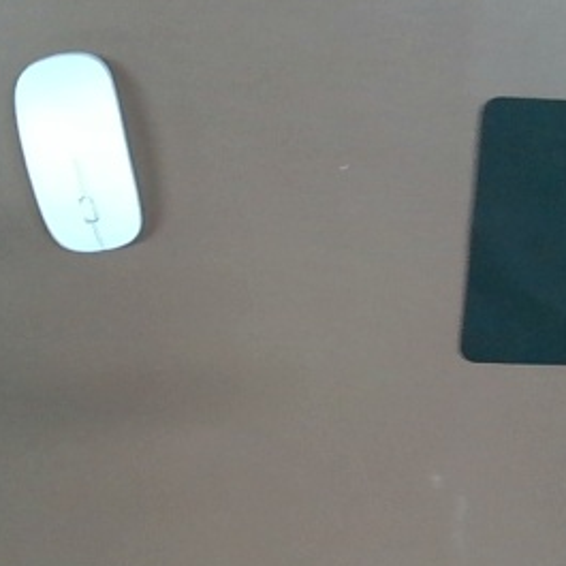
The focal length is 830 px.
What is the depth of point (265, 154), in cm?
48.9
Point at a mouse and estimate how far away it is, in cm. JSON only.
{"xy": [69, 116], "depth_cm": 47.3}
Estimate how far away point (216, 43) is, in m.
0.470
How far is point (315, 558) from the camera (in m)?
0.573
